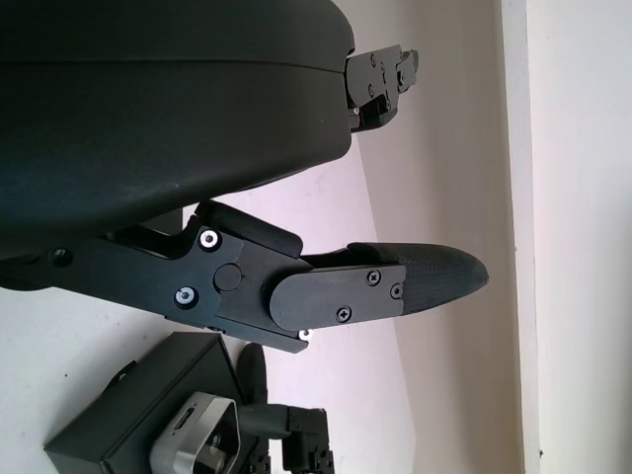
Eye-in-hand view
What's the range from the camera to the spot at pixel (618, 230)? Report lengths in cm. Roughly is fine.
48 cm
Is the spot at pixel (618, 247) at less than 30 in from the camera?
Yep
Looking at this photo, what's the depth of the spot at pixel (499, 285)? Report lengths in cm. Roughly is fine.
53 cm
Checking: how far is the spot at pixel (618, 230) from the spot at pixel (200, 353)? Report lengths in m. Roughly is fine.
0.52 m
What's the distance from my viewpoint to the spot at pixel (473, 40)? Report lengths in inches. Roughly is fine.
16 in
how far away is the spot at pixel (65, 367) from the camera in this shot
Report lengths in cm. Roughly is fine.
16 cm
